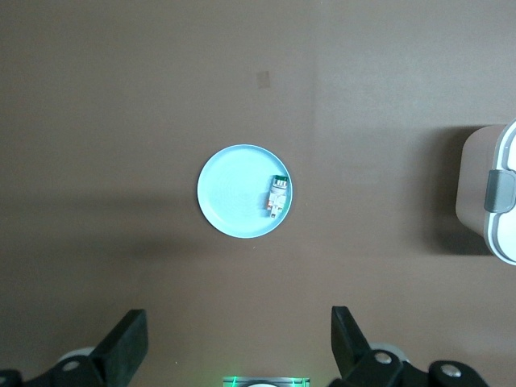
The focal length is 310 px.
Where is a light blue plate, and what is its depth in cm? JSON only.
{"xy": [235, 179], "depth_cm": 61.8}
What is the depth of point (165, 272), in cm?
66.4
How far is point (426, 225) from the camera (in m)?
0.626
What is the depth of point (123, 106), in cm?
60.2
